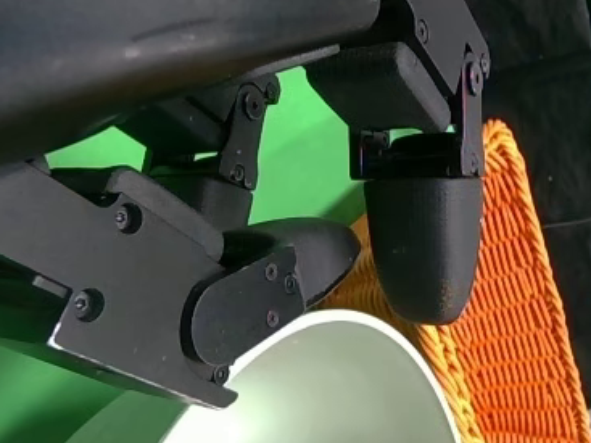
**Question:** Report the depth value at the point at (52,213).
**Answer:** 0.079 meters

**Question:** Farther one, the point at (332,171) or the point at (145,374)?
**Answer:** the point at (332,171)

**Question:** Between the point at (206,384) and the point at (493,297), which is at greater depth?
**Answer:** the point at (493,297)

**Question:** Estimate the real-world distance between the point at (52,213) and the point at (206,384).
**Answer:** 0.038 meters

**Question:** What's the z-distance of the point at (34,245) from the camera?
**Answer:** 0.078 meters

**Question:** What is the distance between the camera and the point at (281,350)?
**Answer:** 0.246 meters

